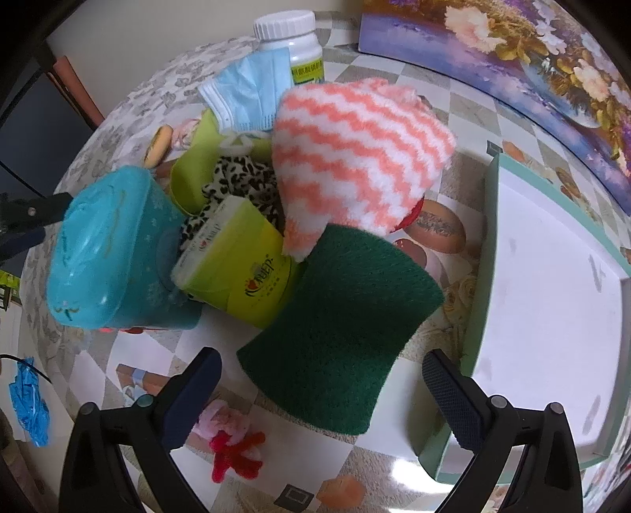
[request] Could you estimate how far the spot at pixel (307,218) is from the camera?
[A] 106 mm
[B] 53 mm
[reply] A
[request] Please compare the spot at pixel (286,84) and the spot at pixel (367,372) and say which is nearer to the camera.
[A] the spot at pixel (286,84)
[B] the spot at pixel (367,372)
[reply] B
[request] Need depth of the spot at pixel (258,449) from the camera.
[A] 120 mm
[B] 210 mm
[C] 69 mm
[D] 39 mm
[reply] A
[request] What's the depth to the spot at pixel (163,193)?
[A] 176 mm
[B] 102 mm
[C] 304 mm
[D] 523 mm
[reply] B
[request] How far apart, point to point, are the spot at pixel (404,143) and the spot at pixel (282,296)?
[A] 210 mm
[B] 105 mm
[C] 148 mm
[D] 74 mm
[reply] B
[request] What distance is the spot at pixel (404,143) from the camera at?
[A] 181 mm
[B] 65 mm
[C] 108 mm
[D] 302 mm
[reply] C
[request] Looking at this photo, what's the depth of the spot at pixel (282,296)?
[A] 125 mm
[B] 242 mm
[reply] A
